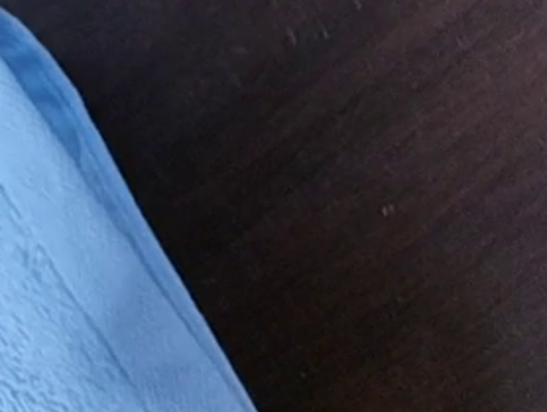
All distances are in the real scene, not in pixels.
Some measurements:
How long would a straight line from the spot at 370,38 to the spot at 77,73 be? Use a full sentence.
distance from the spot at 370,38 to the spot at 77,73 is roughly 64 millimetres
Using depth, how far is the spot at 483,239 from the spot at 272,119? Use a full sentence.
The segment joining the spot at 483,239 and the spot at 272,119 has a length of 47 millimetres.
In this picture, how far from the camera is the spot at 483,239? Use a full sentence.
The camera sees the spot at 483,239 at a depth of 122 millimetres.
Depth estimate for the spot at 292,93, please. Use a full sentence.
In camera coordinates, the spot at 292,93 has a depth of 132 millimetres.
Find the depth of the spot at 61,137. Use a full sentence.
Along the camera's viewing axis, the spot at 61,137 is 115 millimetres out.
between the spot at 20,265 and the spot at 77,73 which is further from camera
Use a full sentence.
Ranking the spot at 20,265 and the spot at 77,73 by depth, the farther comes out as the spot at 77,73.
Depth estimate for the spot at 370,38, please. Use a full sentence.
The camera sees the spot at 370,38 at a depth of 130 millimetres.
